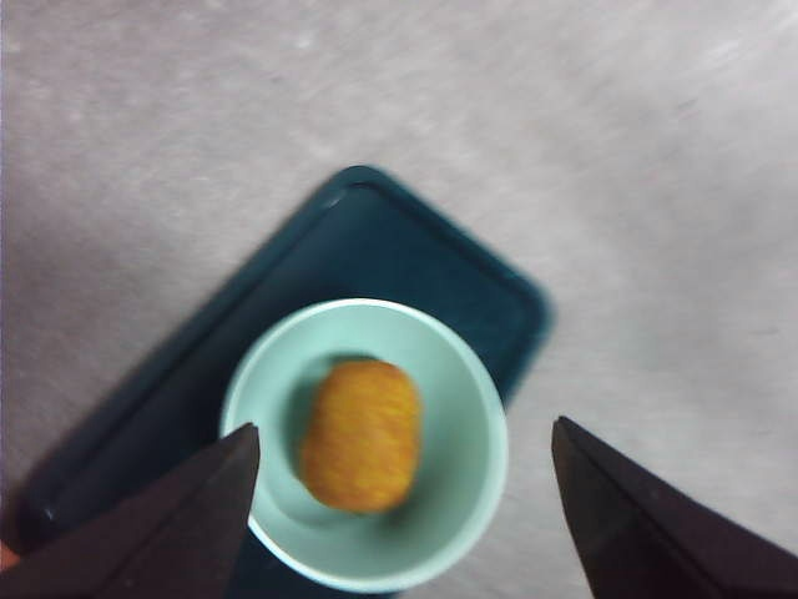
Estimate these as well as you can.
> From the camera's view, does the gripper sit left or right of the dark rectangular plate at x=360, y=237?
right
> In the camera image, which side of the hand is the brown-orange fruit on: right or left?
left
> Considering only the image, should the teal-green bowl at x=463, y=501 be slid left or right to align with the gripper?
left
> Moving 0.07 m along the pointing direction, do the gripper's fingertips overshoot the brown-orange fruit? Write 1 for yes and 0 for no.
0
